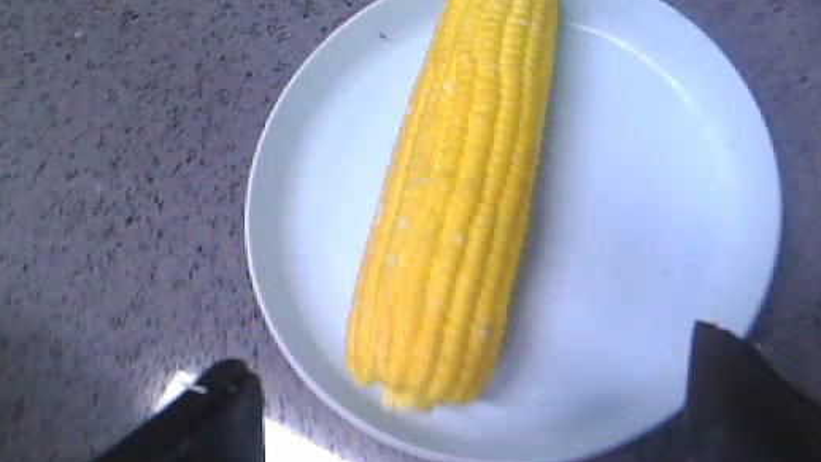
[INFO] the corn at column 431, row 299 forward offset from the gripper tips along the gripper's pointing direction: 11 cm.
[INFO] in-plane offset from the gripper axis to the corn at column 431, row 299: 1 cm to the left, 4 cm down.
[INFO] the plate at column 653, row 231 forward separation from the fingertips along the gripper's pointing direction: 16 cm.
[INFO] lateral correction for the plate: Right.
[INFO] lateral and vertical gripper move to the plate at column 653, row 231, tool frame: 6 cm to the right, 4 cm down.
